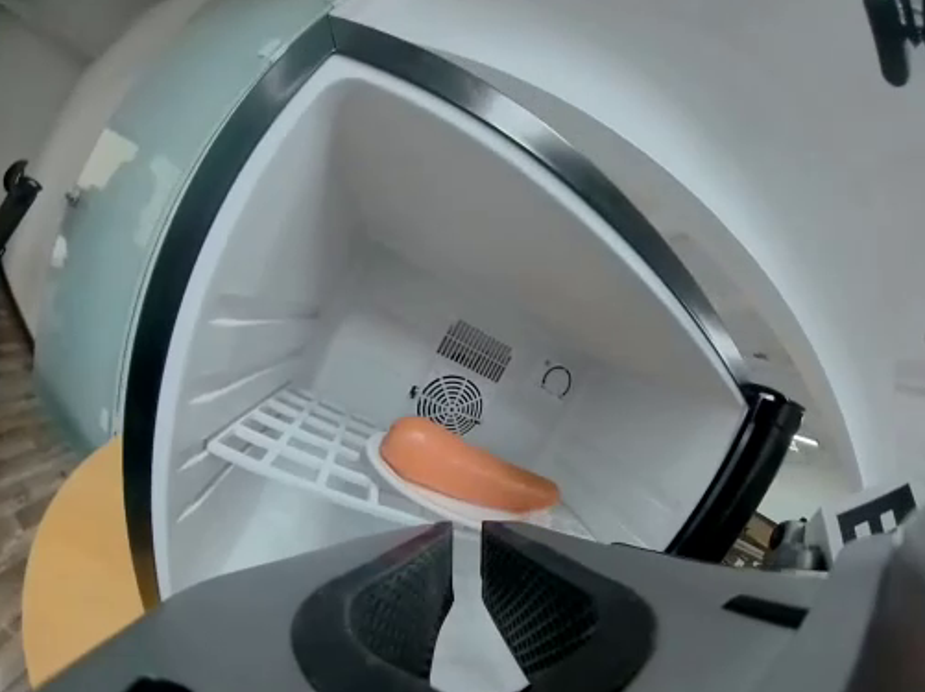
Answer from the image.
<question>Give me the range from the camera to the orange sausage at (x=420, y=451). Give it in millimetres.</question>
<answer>About 191 mm from the camera.</answer>
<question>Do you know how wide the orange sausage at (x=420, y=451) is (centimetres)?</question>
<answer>I'd estimate 4.1 cm.</answer>
